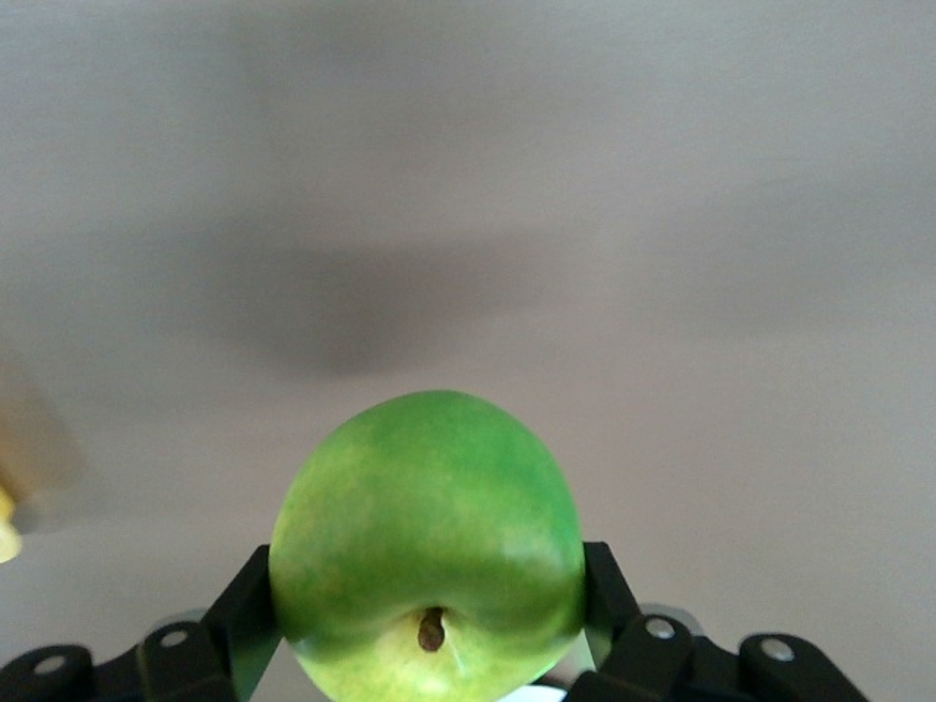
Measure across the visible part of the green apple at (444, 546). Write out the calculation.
Physical size ≈ 7.3 cm
Opposite edges: (271, 546), (581, 546)
Size in the image = 581 − 271 = 310 px
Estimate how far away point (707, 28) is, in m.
0.238
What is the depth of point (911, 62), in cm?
24.3
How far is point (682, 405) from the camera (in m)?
0.358
